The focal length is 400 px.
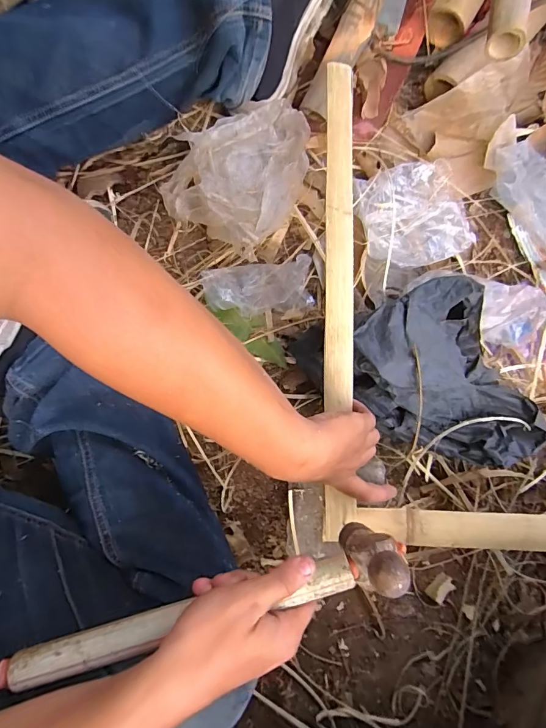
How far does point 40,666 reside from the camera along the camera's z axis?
0.920ft

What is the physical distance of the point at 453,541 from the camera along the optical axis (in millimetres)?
389

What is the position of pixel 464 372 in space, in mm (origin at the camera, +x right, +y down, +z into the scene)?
(215, 9, 450)

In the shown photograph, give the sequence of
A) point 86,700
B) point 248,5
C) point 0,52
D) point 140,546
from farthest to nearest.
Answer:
point 248,5 > point 0,52 > point 140,546 > point 86,700

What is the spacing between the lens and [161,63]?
471 millimetres

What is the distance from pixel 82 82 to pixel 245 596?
53.2 cm

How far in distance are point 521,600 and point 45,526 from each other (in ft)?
1.696

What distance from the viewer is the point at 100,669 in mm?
281

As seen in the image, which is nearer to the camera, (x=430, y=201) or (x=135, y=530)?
(x=135, y=530)

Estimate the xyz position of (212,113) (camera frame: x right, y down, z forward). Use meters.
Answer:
(-0.086, -0.357, 0.572)

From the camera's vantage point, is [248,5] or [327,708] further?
[248,5]

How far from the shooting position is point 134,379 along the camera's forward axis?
211 mm

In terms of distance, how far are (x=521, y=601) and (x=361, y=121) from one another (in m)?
0.646

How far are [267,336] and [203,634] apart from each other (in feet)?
1.025

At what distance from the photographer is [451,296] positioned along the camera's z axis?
17.85 inches

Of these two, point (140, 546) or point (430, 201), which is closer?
point (140, 546)

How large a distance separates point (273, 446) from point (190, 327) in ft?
0.347

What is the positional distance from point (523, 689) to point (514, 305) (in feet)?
1.224

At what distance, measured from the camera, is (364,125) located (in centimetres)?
56.9

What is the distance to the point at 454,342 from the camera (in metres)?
0.452

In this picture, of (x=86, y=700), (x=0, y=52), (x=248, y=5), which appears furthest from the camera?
(x=248, y=5)

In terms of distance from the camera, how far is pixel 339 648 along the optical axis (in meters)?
0.440

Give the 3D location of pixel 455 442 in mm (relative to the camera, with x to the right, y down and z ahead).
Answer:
(201, 86, 440)
